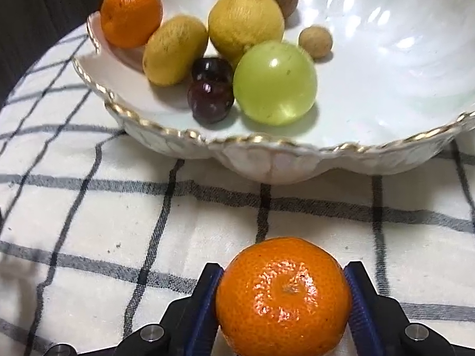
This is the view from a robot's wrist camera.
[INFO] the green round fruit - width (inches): 1.8
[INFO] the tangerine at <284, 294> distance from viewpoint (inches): 3.6
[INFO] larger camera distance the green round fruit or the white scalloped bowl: white scalloped bowl
